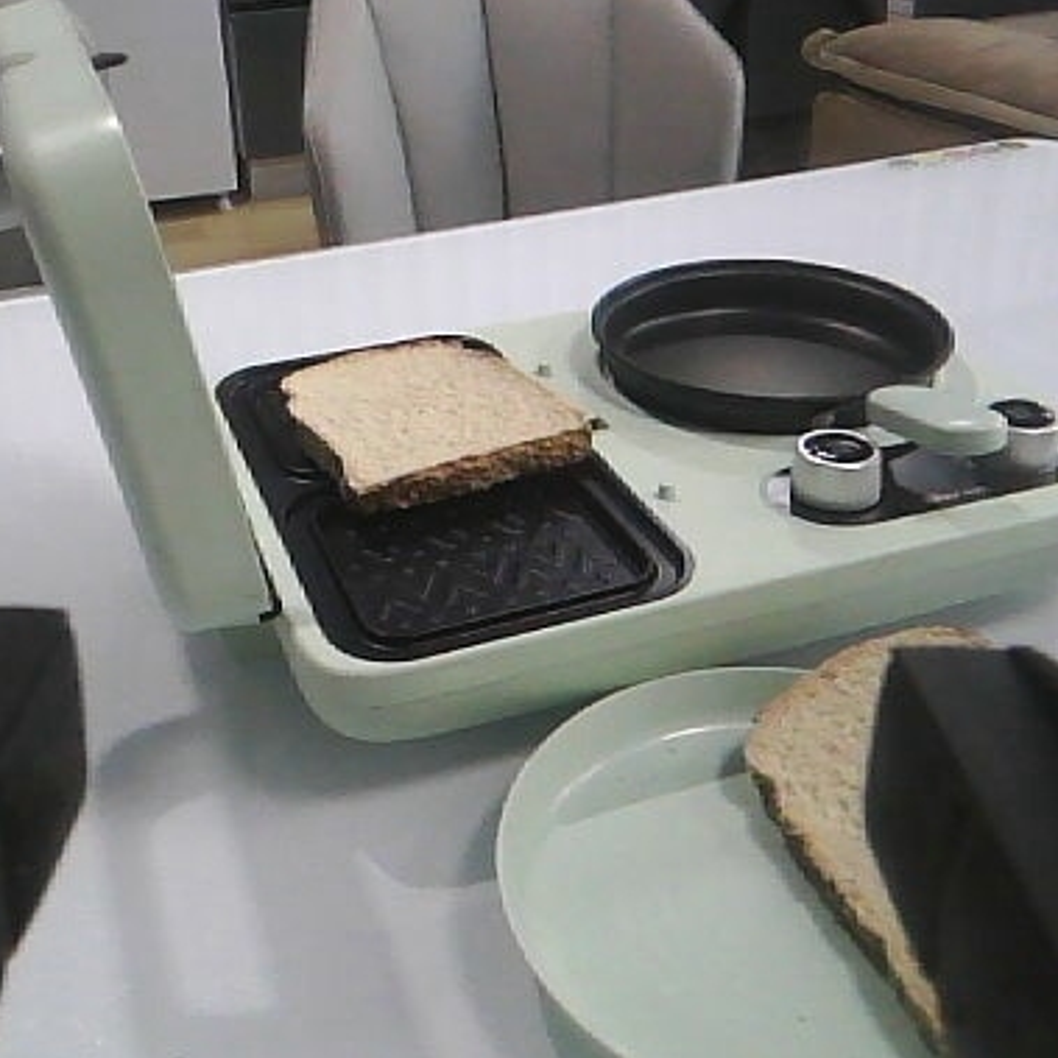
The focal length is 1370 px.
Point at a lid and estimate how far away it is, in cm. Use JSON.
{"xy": [68, 160], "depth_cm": 35.0}
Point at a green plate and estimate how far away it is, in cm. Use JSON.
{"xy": [662, 914], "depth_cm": 42.0}
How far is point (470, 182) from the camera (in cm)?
149.0
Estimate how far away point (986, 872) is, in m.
0.087
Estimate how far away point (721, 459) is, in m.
0.561
